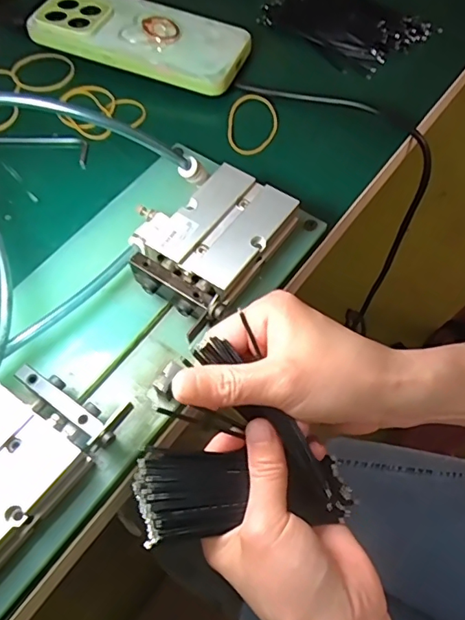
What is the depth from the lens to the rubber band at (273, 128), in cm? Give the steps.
Edges: (252, 93), (252, 156)
Actual size across the line of sight: about 4.5 cm
Size in the image = 156 - 93 = 63 px
Focal length: about 500 px
Distance from the camera = focal length * actual size / size in the image = 500 * 4.5 / 63 = 35.7 cm
